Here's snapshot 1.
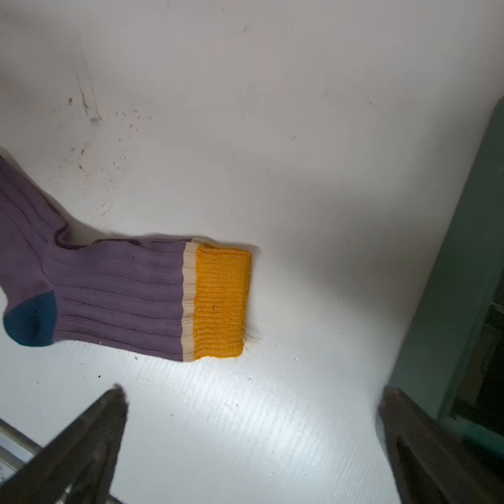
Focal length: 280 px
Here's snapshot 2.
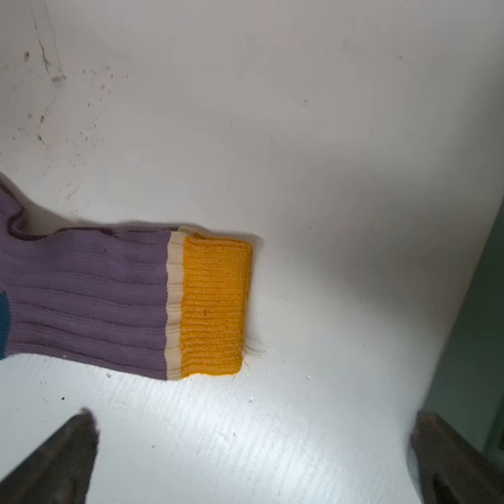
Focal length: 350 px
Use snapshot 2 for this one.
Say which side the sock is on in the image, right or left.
left
